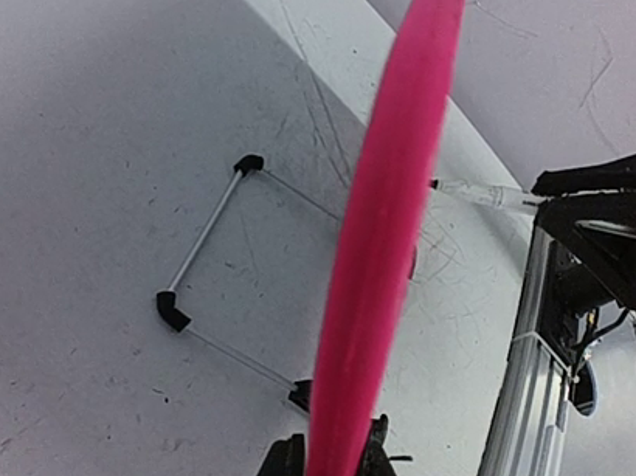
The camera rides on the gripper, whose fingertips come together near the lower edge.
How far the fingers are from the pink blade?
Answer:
About 7.4 cm
